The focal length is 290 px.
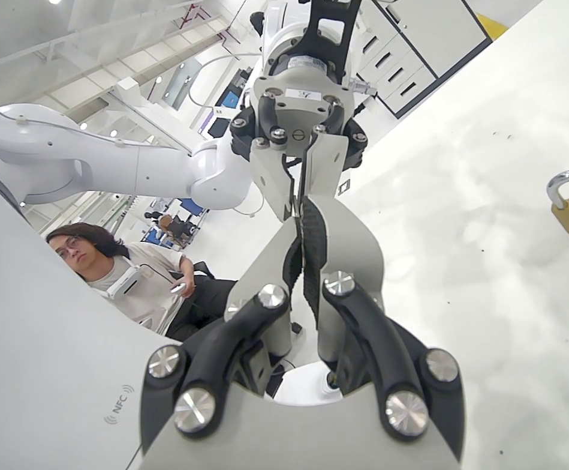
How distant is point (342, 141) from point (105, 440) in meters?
0.362

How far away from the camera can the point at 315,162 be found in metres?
0.149

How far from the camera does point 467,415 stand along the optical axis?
198mm

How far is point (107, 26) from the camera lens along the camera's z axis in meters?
3.858

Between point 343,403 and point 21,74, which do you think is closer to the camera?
point 343,403

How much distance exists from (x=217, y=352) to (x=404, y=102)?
7.018ft

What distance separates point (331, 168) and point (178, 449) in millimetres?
130

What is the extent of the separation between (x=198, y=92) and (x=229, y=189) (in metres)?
5.582

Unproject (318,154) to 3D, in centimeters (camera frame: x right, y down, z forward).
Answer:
(1.9, -4.3, 15.1)

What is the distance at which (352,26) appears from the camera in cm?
18.9

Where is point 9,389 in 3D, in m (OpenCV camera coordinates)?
(-0.249, 0.141, 0.253)

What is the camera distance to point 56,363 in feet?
0.941

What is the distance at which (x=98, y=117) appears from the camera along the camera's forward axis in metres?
4.383

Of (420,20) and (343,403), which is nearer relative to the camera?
(343,403)

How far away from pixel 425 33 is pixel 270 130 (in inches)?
75.46

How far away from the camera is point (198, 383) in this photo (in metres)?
0.064

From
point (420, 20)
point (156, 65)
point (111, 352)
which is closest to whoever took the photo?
point (111, 352)

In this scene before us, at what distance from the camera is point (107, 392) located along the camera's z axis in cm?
30.7

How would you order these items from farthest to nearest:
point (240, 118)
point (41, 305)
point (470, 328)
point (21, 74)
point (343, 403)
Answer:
point (21, 74) → point (41, 305) → point (470, 328) → point (240, 118) → point (343, 403)

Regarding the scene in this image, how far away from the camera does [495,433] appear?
17.9 cm

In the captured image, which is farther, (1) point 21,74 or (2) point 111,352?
(1) point 21,74

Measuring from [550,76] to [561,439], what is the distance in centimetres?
35.0

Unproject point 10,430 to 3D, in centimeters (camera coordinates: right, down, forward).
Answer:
(-24.6, 17.6, 24.8)
